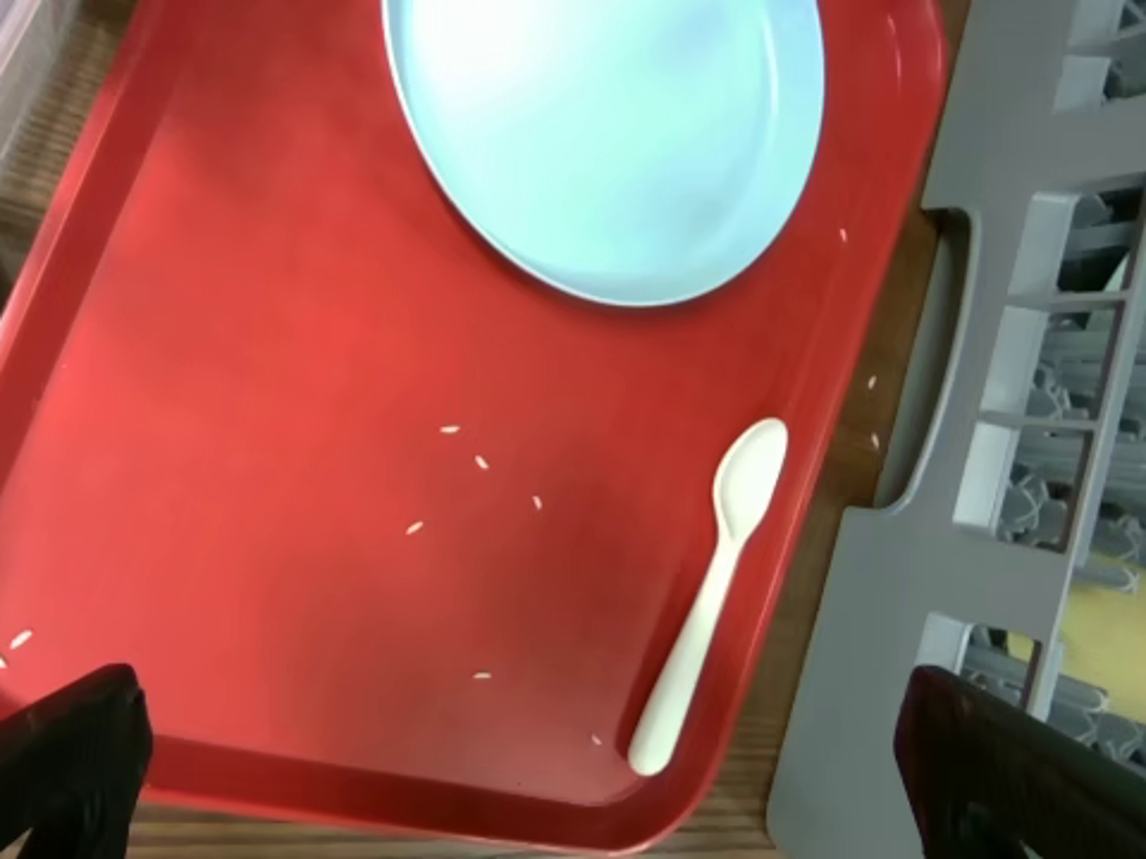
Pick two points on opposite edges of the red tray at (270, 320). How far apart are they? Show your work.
Actual size ≈ 30.0 cm
Opposite edges: (36, 239), (808, 497)
Size in pixels = √((808 - 36)² + (497 - 239)²) = 814 px
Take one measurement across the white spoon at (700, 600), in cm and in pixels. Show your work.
Actual size ≈ 15.7 cm
Opposite edges: (639, 771), (767, 419)
Size in pixels = √((767 - 639)² + (771 - 419)²) = 375 px
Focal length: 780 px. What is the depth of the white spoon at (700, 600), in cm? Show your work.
Depth = focal length · actual size / size in pixels = 780 · 15.7 / 375 = 32.7 cm
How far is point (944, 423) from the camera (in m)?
0.342
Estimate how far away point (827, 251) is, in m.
0.353
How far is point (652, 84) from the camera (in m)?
0.301
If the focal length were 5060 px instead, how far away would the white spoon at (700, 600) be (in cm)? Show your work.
Depth = focal length · actual size / size in pixels = 5060 · 15.7 / 375 = 211.8 cm
